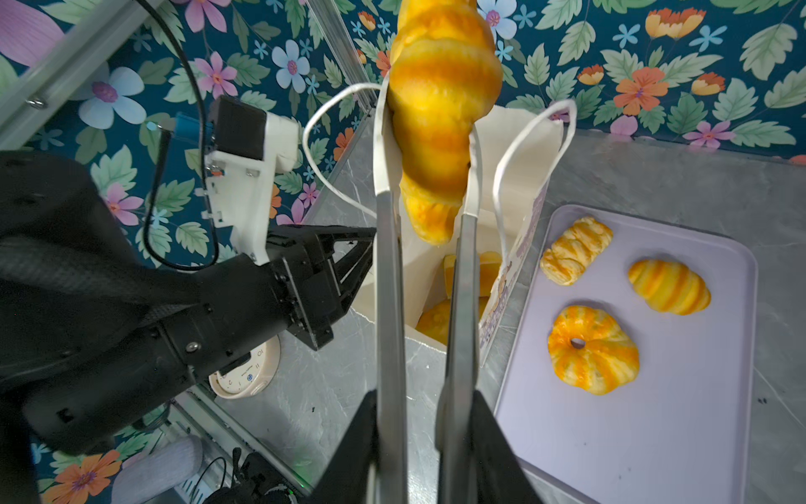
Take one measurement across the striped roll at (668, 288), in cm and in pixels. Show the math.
Actual size ≈ 6.6 cm
Opposite edges: (666, 312), (672, 261)
Size in the image = √((672 - 666)² + (312 - 261)²) = 51 px
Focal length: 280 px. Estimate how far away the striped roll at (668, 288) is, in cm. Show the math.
Distance = focal length · actual size / size in the image = 280 · 6.6 / 51 = 36.2 cm
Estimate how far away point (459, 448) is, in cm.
7.2
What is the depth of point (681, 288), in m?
0.37
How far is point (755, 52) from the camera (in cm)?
36.6
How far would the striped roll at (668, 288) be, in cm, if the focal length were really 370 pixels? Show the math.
Distance = focal length · actual size / size in the image = 370 · 6.6 / 51 = 47.9 cm
